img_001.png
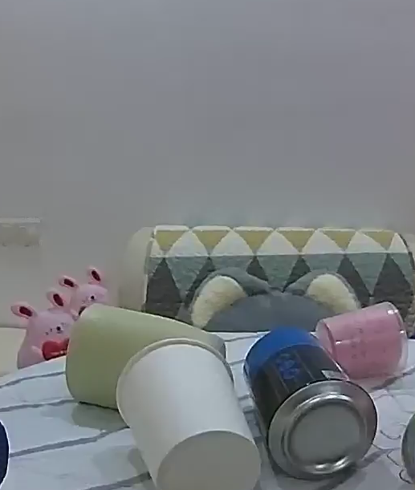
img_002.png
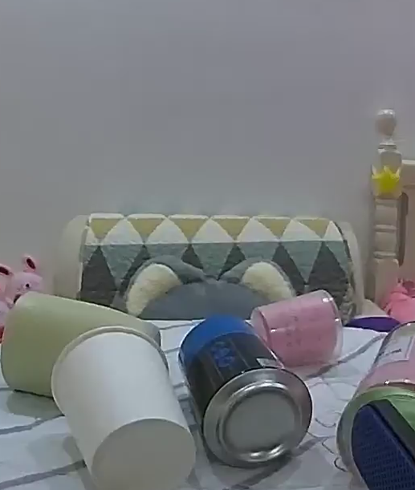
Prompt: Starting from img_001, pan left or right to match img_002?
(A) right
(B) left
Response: A

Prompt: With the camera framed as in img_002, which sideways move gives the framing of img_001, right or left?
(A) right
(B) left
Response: B

